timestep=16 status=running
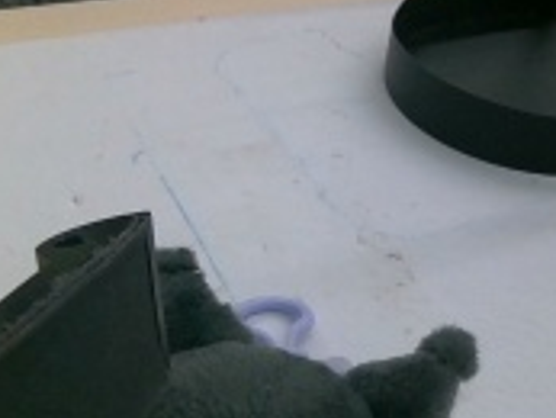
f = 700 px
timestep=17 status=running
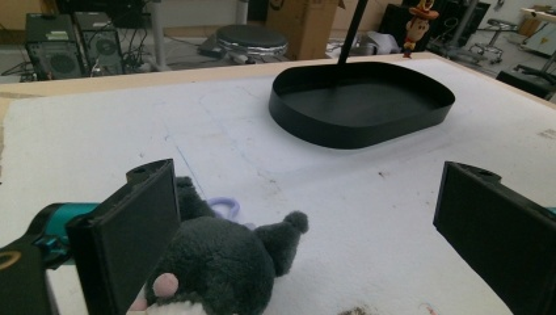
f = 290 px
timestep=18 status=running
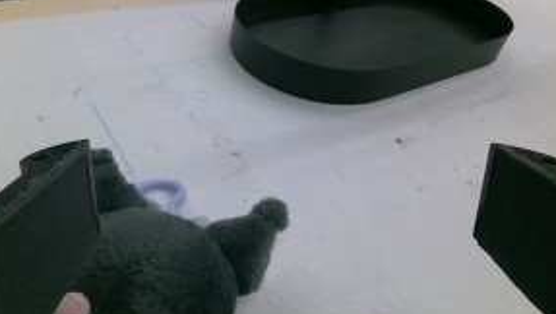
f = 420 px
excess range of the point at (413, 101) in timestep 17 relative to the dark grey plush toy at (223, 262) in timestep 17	0.322 m
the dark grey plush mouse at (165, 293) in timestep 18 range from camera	0.130 m
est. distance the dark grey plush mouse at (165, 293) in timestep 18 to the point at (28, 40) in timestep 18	0.271 m
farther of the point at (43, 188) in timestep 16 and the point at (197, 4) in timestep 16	the point at (197, 4) in timestep 16
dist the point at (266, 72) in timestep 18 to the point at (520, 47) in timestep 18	0.314 m
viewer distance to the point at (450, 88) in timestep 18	0.367 m
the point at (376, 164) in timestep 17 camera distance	0.307 m
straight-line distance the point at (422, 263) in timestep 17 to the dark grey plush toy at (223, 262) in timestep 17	0.161 m
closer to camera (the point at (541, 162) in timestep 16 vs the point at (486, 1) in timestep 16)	the point at (541, 162) in timestep 16
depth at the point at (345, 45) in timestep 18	0.388 m
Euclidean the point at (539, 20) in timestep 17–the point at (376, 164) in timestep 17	3.383 m
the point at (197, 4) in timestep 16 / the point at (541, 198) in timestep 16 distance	0.253 m
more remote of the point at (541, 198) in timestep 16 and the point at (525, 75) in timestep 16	the point at (525, 75) in timestep 16
